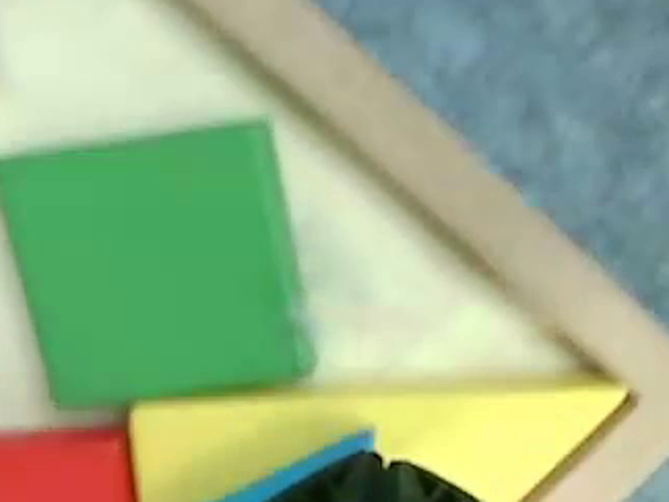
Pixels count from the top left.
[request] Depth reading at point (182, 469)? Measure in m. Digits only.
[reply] 0.132
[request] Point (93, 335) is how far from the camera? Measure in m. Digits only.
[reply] 0.130
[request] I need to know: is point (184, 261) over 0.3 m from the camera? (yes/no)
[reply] No
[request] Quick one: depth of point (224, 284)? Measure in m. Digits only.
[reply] 0.127
